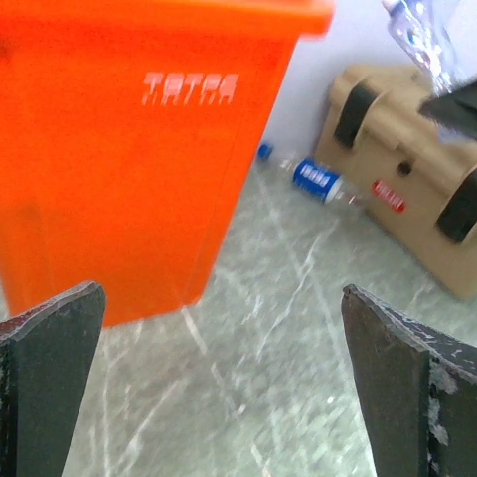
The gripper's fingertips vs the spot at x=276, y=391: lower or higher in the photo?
higher
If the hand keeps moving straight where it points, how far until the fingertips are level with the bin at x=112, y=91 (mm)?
approximately 189 mm
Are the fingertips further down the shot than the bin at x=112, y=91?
yes
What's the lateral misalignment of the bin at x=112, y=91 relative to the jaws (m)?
0.085 m to the left
